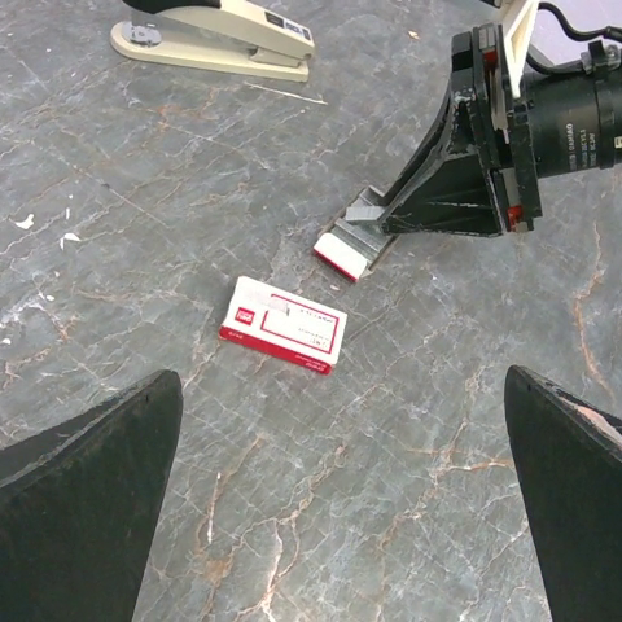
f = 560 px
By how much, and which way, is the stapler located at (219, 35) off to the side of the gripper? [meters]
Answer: Should be 0.097m left.
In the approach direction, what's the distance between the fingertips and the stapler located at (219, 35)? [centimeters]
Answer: The stapler located at (219, 35): 36.9cm.
